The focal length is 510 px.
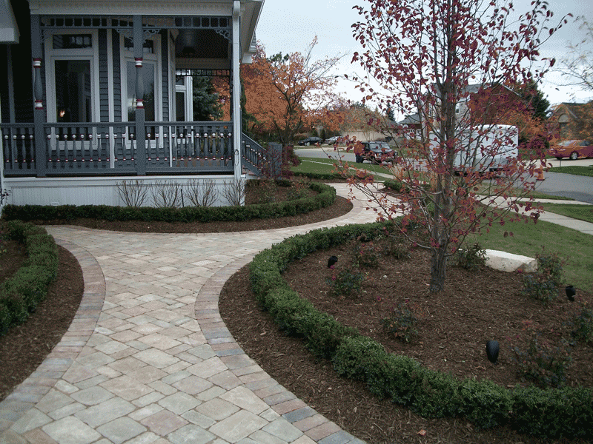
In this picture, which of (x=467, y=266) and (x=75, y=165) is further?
(x=75, y=165)

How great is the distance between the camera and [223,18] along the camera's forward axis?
35.3 feet

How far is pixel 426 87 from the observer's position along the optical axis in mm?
4770

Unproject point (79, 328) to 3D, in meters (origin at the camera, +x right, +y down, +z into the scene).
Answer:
(-2.01, 0.99, 4.74)

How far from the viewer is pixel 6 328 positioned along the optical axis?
4289 mm

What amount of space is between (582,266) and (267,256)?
14.3 ft

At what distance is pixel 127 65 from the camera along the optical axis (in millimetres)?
11727

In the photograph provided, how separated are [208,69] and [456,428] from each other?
15.0 meters

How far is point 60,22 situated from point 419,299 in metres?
9.88

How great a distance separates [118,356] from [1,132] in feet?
26.3

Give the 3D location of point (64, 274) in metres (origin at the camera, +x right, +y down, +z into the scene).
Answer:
(-2.79, 0.63, 6.14)

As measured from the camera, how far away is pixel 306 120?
24.0 metres

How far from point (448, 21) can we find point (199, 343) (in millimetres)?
3619

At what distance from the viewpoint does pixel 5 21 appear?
10164 mm

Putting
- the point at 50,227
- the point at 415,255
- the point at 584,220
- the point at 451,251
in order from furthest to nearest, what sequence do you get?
the point at 584,220
the point at 50,227
the point at 415,255
the point at 451,251

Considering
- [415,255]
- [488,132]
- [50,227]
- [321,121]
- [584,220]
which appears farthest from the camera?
[321,121]

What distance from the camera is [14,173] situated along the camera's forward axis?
10211mm

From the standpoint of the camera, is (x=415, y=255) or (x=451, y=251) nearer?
(x=451, y=251)

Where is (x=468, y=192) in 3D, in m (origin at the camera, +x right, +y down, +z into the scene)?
(1.58, -0.28, 4.69)

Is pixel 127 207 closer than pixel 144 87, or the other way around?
pixel 127 207

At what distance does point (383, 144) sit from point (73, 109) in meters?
18.9

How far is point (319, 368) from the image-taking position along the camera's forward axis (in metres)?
3.93

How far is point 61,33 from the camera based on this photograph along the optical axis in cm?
1141
